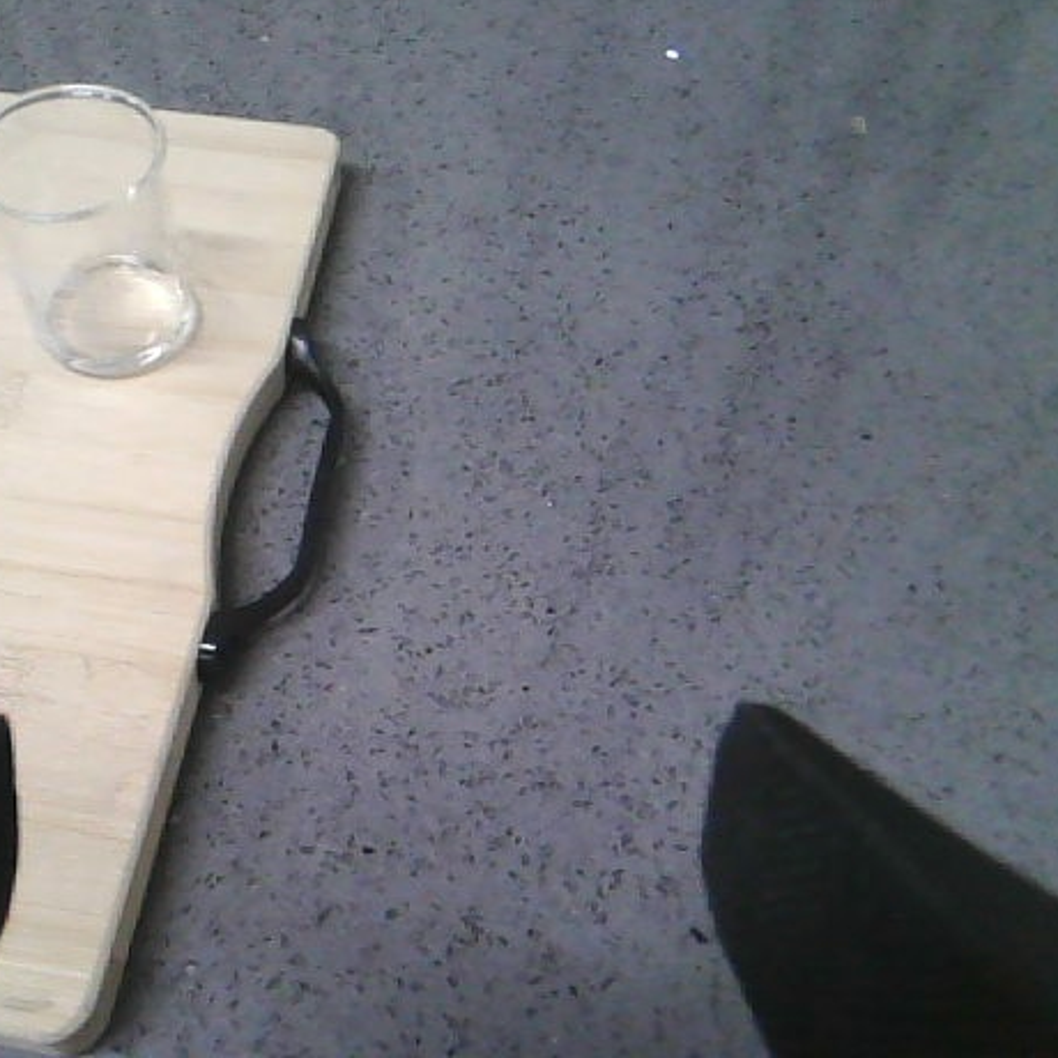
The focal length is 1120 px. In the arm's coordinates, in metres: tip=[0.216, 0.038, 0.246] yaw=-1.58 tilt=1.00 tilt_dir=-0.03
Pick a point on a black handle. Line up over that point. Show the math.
Black handle: at (238, 626)
Where the gripper would land: (379, 1048)
Error right in the image ~ -0.032 m
Error up in the image ~ 0.089 m
Image right, in the arm's axes = (cos(yaw), sin(yaw)) = (cos(-1.58), sin(-1.58)) = (-0.009, -1.000)
Image up, in the arm's axes = (-sin(yaw), cos(yaw)) = (1.000, -0.009)
Move = error right * image right + error up * image up = -0.032 * (-0.009, -1.000) + 0.089 * (1.000, -0.009) = (0.089, 0.031) m
Target = tip + move = (0.216, 0.038) + (0.089, 0.031) = (0.305, 0.069) m
Length of the move = sqrt(0.089**2 + 0.031**2) = 0.094 m
Lined up before moving (within 0.02 m)? 0.094 >= 0.02, so no
